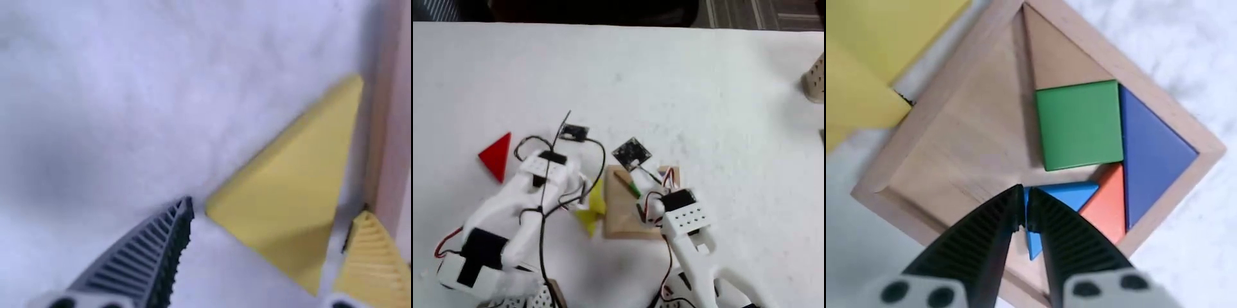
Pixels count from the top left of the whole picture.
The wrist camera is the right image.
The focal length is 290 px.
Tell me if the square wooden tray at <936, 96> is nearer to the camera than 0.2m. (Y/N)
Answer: Y
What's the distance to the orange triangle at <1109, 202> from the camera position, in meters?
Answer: around 0.130m
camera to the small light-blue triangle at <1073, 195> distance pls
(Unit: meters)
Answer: around 0.129m
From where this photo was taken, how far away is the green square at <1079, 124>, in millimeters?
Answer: around 123mm
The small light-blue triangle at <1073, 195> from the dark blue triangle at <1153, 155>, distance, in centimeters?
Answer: around 3.9cm
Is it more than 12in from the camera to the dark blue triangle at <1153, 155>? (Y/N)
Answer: N
